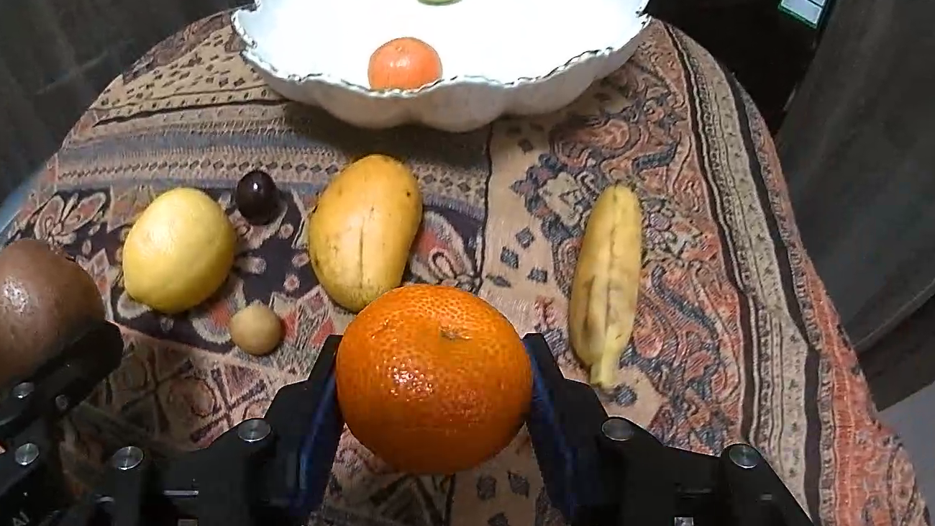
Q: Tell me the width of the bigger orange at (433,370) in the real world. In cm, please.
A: 4.3 centimetres.
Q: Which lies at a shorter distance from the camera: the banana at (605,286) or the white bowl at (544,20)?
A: The banana.
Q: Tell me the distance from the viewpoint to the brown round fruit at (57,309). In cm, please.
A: 10.1 centimetres.
